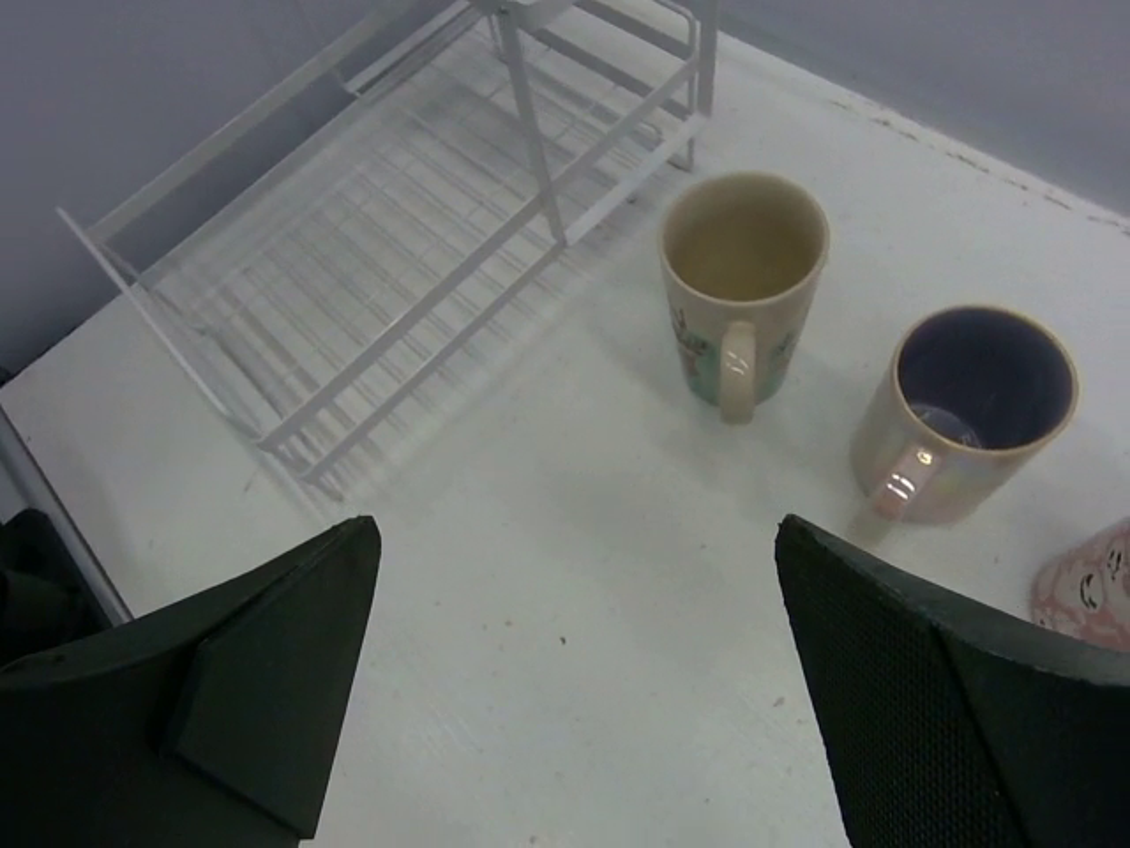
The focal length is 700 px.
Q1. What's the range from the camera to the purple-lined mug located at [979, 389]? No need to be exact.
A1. Looks like 39 centimeters.

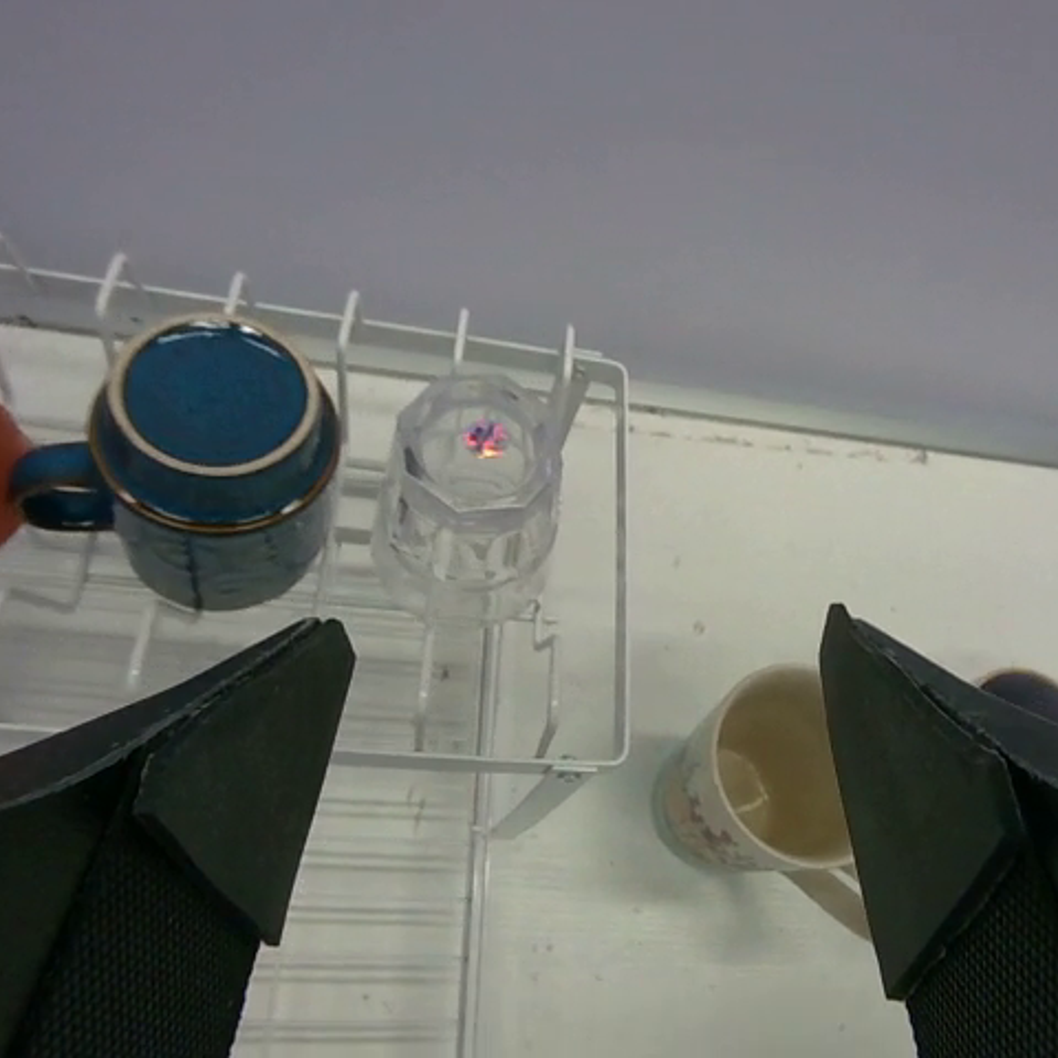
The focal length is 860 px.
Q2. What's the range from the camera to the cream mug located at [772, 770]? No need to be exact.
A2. Looks like 46 centimeters.

